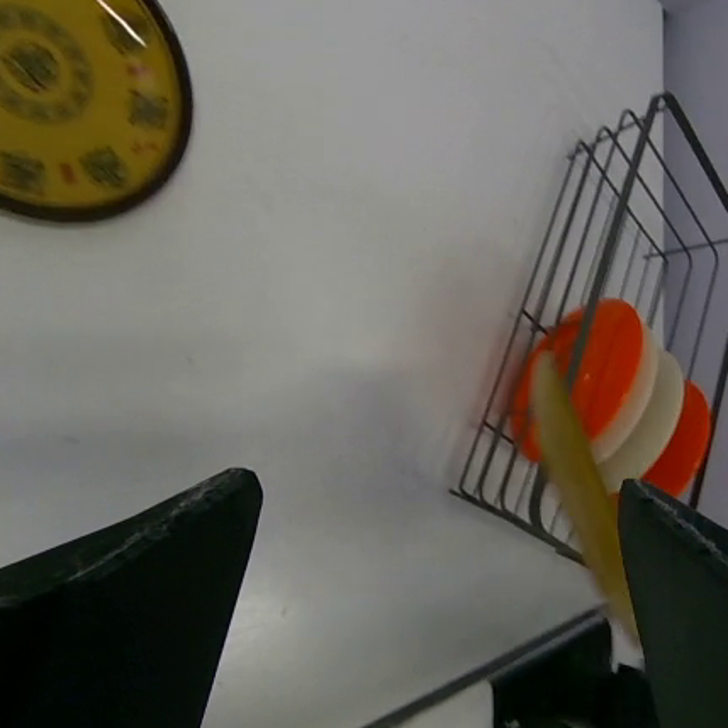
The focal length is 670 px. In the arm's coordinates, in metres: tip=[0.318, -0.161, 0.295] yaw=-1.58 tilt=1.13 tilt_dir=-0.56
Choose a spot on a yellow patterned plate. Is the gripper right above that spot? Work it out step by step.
Yellow patterned plate: at (55, 102)
Spot straight below the gripper: (45, 443)
Offset right in the picture ≈ -0.001 m
Offset up in the picture ≈ 0.171 m
Picture right, in the arm's axes = (cos(yaw), sin(yaw)) = (cos(-1.58), sin(-1.58)) = (-0.009, -1.000)
Picture up, in the arm's axes = (-sin(yaw), cos(yaw)) = (1.000, -0.009)
Move = offset right × picture right + offset up × picture up = -0.001 × (-0.009, -1.000) + 0.171 × (1.000, -0.009) = (0.171, -0.001) m
New position = tip + move = (0.318, -0.161) + (0.171, -0.001) = (0.489, -0.162) m
Length of the move = √(0.171² + (-0.001)²) = 0.171 m
Lined up (within 0.02 m)? 0.171 ≥ 0.02, so no
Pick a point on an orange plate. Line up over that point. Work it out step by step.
Orange plate: at (616, 338)
Spot straight below the gripper: (45, 443)
Offset right in the picture ≈ 0.353 m
Offset up in the picture ≈ 0.074 m
Picture right, in the arm's axes = (cos(yaw), sin(yaw)) = (cos(-1.58), sin(-1.58)) = (-0.009, -1.000)
Picture up, in the arm's axes = (-sin(yaw), cos(yaw)) = (1.000, -0.009)
Move = offset right × picture right + offset up × picture up = 0.353 × (-0.009, -1.000) + 0.074 × (1.000, -0.009) = (0.071, -0.354) m
New position = tip + move = (0.318, -0.161) + (0.071, -0.354) = (0.389, -0.515) m
Length of the move = √(0.071² + (-0.354)²) = 0.361 m
Lined up already (within 0.02 m)? 0.361 ≥ 0.02, so no
